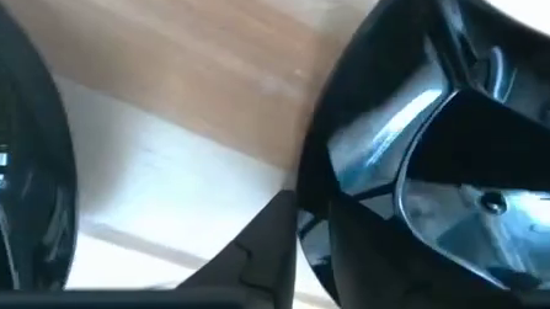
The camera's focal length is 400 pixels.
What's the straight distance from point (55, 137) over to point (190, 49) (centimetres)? 3.4 centimetres
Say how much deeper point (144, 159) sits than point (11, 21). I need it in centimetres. 3.4 centimetres farther.
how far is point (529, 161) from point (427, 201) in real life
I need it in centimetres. About 2.8 centimetres, straight-line.
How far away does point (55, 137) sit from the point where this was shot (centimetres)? It's roughly 8.3 centimetres from the lens.
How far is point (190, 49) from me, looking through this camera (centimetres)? It's 8.9 centimetres away.
